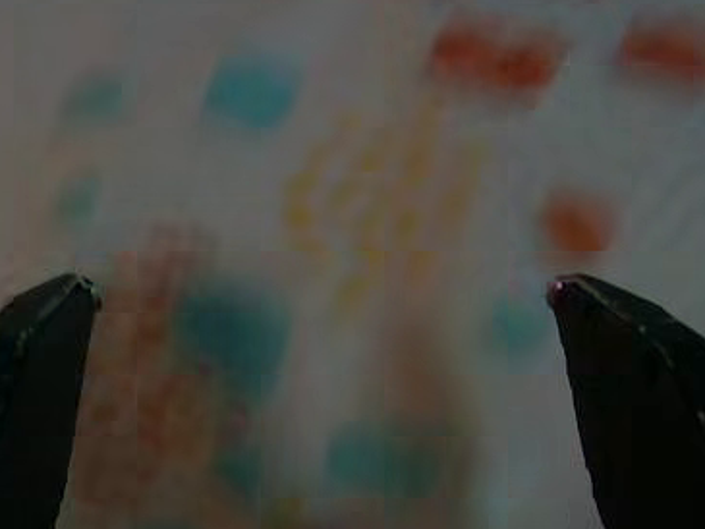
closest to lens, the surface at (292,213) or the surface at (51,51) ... The surface at (292,213).
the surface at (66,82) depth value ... 23.6 centimetres.
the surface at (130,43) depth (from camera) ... 24.1 centimetres.
